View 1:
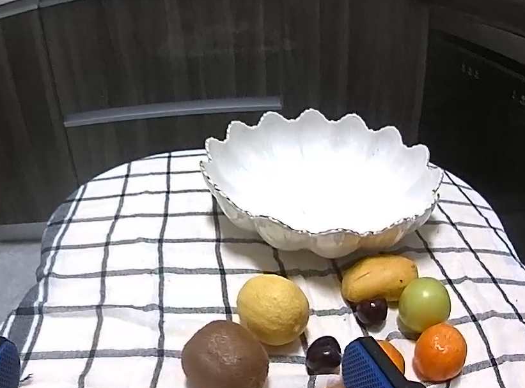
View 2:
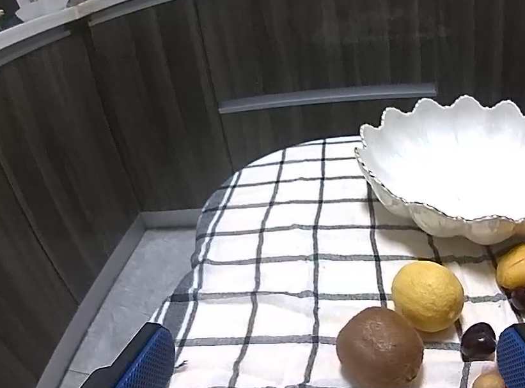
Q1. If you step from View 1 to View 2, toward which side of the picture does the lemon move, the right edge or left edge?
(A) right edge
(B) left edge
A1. (A) right edge

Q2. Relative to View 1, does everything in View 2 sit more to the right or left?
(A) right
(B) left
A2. (A) right

